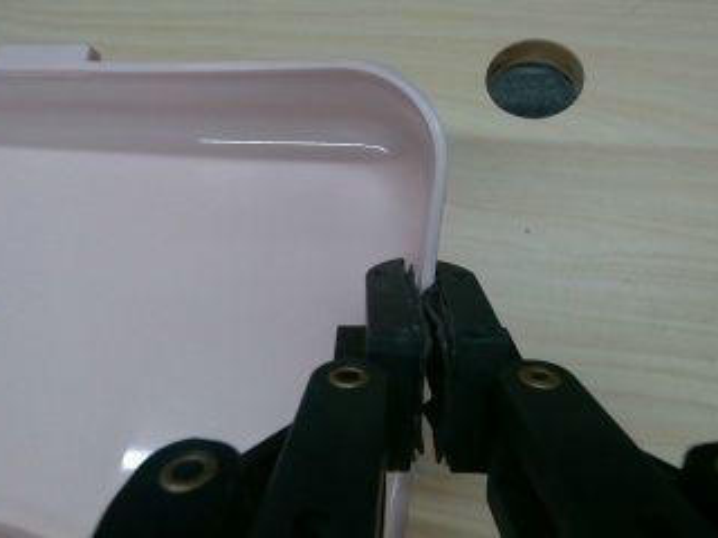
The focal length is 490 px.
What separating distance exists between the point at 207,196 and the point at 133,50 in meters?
0.214

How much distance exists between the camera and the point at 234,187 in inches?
6.15

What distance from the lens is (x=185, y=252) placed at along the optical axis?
0.503ft

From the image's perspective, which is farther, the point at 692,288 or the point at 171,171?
the point at 692,288

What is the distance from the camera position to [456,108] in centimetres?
25.5

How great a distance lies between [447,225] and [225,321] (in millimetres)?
131

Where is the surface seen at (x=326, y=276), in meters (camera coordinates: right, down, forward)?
(-0.009, 0.002, 0.134)

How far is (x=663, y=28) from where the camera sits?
0.245m

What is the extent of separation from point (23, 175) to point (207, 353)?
10.3 cm

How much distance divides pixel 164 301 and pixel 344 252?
59mm

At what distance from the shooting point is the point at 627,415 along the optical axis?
198 mm

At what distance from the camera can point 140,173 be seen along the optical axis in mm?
167

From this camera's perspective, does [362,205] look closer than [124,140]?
Yes

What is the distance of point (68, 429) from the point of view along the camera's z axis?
0.147 metres

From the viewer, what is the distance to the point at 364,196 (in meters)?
0.138

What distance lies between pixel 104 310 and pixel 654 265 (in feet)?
0.721

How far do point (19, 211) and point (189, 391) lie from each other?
3.89 inches

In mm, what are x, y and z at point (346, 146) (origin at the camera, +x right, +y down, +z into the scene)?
(-3, -35, 141)

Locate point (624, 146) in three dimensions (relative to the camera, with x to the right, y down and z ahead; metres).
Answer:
(0.129, -0.059, 0.231)

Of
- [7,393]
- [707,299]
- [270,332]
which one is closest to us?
[270,332]

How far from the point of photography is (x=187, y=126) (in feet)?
0.512

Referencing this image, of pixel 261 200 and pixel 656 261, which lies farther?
pixel 656 261

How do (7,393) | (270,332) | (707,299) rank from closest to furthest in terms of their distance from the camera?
(270,332), (7,393), (707,299)
